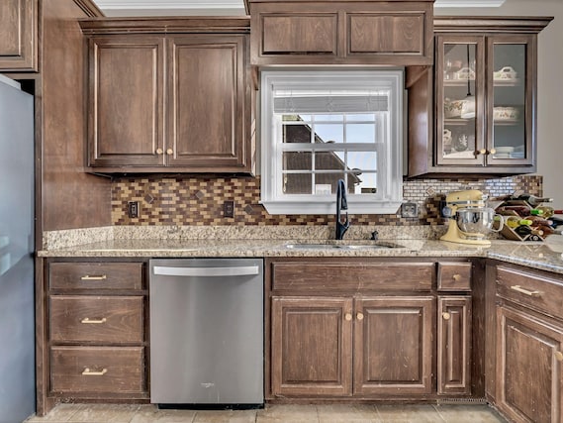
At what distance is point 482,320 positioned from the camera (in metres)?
1.81

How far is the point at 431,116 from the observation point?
2178 millimetres

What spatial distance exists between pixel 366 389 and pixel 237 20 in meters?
2.19

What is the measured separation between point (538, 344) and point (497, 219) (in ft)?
3.19

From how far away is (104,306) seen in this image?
73.3 inches

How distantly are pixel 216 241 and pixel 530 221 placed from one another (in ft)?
6.53

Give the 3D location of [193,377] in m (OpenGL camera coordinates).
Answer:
(-0.45, -0.85, -1.85)

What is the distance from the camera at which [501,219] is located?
2.08 m

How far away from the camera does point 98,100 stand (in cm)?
219

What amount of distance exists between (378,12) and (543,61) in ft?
4.54

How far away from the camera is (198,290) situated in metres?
1.84

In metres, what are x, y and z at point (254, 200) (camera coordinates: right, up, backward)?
(-0.19, 0.08, -2.51)

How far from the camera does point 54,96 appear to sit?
191 centimetres

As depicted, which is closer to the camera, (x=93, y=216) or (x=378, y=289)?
(x=378, y=289)

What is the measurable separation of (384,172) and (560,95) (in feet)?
4.40

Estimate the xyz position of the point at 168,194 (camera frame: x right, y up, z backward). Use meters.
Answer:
(-0.78, 0.12, -2.51)

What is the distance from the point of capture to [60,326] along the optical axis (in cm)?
186

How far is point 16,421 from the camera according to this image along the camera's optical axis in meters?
1.73

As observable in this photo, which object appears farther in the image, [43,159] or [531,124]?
[531,124]

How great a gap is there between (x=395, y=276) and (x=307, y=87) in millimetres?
1427
